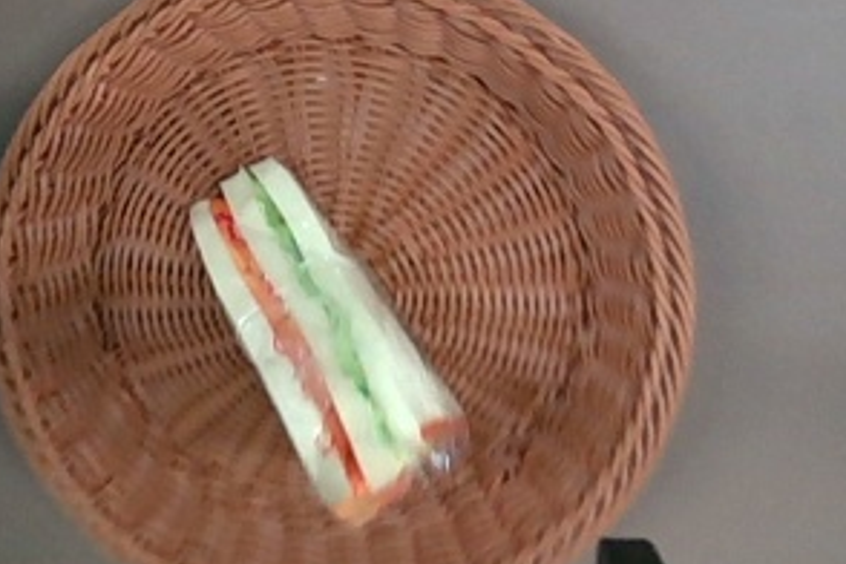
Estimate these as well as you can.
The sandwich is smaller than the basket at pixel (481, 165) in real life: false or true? true
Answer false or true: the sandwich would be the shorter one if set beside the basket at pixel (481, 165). true
